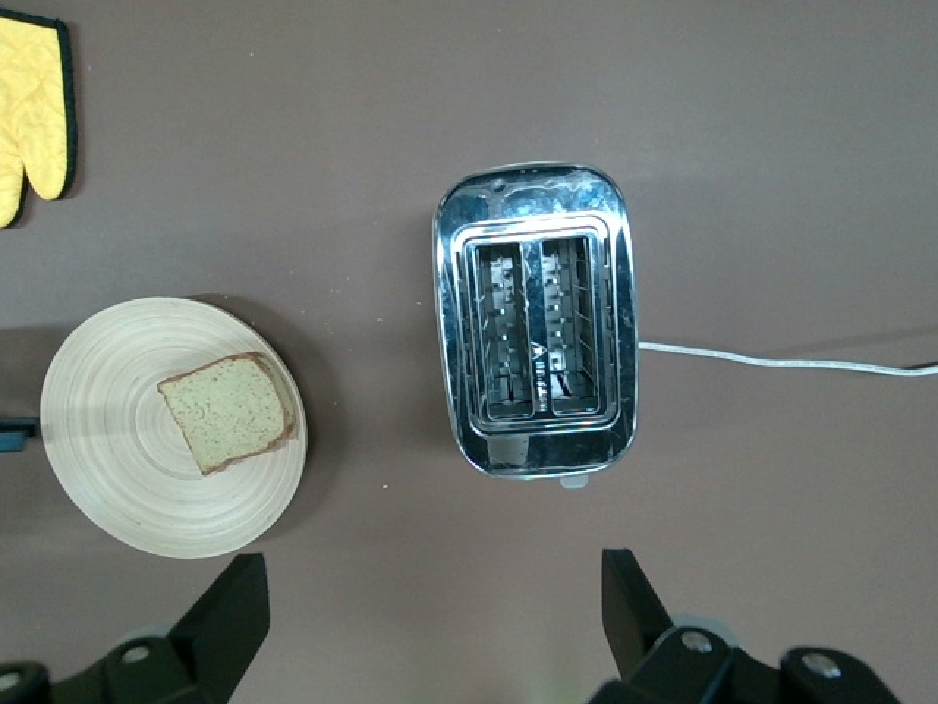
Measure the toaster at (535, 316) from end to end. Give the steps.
True size ≈ 24.6 cm
Opposite edges: (527, 164), (545, 477)
Size in pixels = sqrt((545 - 527)^2 + (477 - 164)^2) = 314 px
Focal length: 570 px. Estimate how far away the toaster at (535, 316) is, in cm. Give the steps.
Distance = focal length * true size / size in pixels = 570 * 24.6 / 314 = 44.7 cm
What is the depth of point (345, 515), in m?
0.676
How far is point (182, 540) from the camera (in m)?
0.662
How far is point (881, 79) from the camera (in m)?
0.561
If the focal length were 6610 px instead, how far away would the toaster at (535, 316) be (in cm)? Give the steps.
Distance = focal length * true size / size in pixels = 6610 * 24.6 / 314 = 517.9 cm
